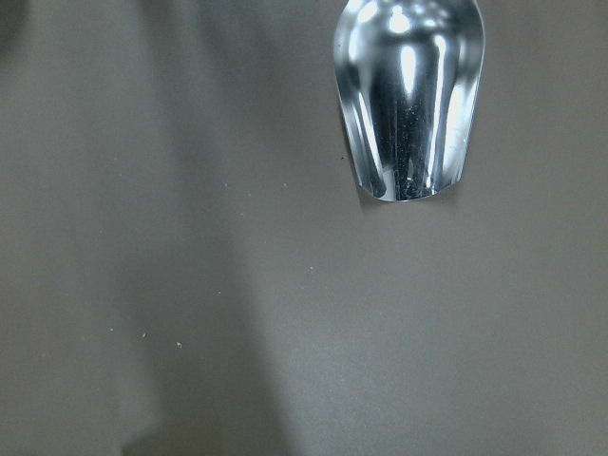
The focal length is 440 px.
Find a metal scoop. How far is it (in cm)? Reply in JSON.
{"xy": [408, 56], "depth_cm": 28.2}
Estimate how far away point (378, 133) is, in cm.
29.5
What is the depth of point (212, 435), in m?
0.328
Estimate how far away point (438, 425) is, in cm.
32.6
